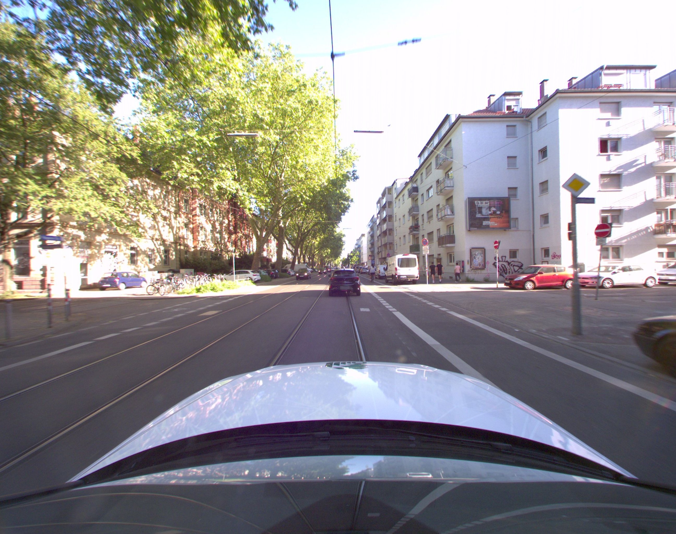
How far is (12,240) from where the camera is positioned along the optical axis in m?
15.8

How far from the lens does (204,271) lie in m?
33.0

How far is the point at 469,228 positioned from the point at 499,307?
1410cm

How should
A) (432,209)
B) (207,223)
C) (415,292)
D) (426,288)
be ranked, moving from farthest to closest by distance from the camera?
1. (207,223)
2. (432,209)
3. (426,288)
4. (415,292)

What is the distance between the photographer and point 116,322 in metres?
8.21

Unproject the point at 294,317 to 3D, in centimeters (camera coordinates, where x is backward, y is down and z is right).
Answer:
(-781, 159, -148)

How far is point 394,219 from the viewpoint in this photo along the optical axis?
5061cm

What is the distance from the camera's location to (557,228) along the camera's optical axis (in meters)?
19.6

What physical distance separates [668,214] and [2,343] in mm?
34852

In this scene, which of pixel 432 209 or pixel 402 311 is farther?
pixel 432 209

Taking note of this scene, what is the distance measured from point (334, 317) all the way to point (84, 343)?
5891 millimetres

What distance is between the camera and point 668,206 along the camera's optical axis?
18.9 metres

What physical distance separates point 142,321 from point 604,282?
918 inches

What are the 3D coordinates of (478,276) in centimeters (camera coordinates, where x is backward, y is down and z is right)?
(-2209, 96, 1188)

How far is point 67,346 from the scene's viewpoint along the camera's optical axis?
5.54m

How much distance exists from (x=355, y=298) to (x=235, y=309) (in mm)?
5470

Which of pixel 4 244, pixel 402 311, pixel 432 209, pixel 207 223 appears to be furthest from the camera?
pixel 207 223

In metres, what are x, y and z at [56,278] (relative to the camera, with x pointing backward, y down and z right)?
(-18.65, 0.97, -21.09)

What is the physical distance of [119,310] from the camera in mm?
11130

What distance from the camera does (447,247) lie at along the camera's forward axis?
25625 mm

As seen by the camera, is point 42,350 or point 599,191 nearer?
point 42,350

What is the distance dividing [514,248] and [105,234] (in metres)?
36.4

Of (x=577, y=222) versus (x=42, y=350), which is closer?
(x=42, y=350)
